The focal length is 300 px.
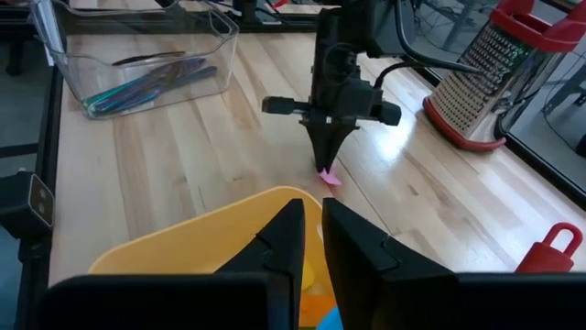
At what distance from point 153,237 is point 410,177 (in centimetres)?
37.6

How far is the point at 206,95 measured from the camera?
50.8 centimetres

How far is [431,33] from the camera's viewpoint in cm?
340.7

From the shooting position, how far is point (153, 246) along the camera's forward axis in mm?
245

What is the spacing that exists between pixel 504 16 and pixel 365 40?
11.61 inches

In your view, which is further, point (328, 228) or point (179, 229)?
point (179, 229)

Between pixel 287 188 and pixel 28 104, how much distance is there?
208.7 centimetres

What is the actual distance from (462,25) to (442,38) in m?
0.223

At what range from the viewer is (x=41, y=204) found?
289mm

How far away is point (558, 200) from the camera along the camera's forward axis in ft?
1.631

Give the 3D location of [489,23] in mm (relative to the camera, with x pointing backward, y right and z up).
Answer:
(-477, 319, 228)

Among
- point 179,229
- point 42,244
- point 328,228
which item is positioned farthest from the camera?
point 42,244

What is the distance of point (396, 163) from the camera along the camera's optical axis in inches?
18.99

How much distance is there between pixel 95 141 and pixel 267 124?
24.4cm

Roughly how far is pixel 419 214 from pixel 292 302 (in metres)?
0.395

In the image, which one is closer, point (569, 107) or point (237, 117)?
point (237, 117)

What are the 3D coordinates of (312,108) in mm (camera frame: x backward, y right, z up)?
(-376, 26, 70)

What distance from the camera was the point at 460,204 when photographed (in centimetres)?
44.7

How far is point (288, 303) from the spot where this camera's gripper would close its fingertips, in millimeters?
50

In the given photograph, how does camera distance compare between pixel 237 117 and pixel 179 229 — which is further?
pixel 237 117

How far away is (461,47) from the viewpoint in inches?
129.08

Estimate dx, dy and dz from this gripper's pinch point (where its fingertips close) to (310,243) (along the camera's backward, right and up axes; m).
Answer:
(-0.198, 0.009, -0.062)

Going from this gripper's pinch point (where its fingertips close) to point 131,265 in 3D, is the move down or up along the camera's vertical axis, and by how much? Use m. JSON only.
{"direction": "down", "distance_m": 0.063}

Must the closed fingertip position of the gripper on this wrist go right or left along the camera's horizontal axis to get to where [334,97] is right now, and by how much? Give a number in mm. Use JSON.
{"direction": "right", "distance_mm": 40}

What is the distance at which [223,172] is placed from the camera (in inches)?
15.80

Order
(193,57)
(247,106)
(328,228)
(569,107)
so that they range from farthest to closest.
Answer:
(569,107) > (247,106) > (193,57) > (328,228)

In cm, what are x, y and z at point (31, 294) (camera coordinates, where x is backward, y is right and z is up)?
(-26.3, -23.1, -11.5)
